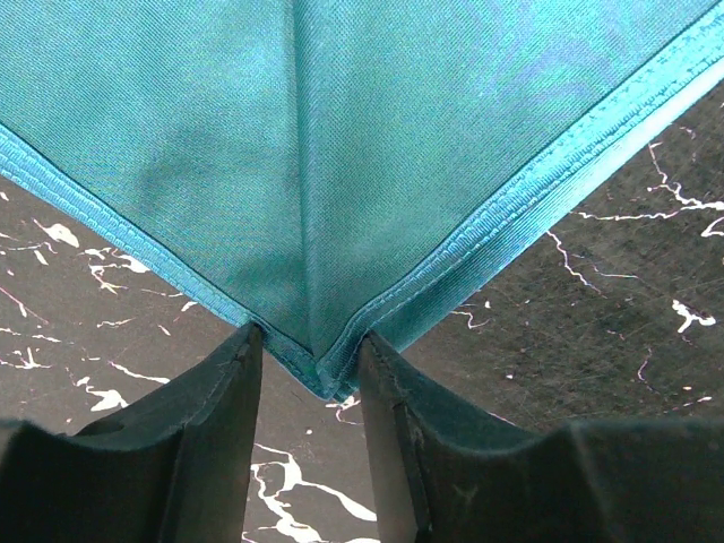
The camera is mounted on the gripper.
Q: Identify the one closer to the camera: point (525, 62) or point (250, 306).
A: point (525, 62)
Q: Camera-to-napkin seen at (298, 136) range? Give it in cm. A rough figure will do.
A: 12
Q: need distance the napkin seen at (298, 136) to point (14, 67)
Give it in cm. A rough figure will do.
A: 7
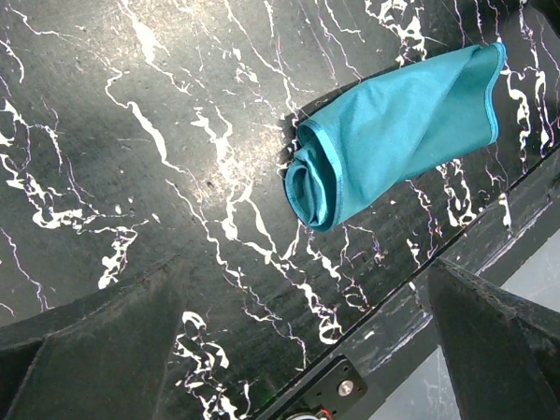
Q: Identify the one closer to the camera: point (326, 396) or the napkin seen at (400, 124).
A: napkin seen at (400, 124)
Q: Camera-to-point (193, 345) range? Give it in cm. A rough figure will do.
A: 38
Q: need distance the napkin seen at (400, 124) to point (366, 26)
Give it in cm. A rough figure will do.
A: 10
